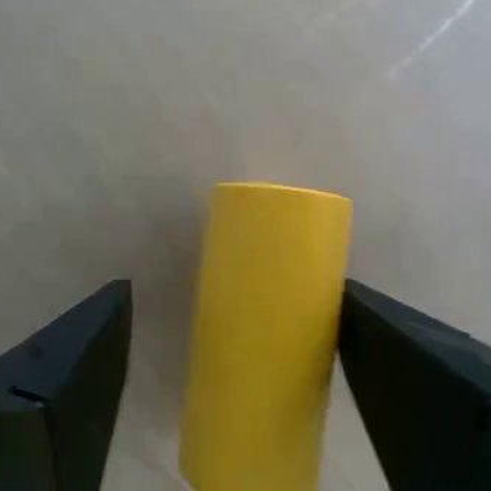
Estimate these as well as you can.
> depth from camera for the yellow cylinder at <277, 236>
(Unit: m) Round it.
0.09 m.
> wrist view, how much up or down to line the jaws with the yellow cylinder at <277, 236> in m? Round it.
Up: 0.02 m.
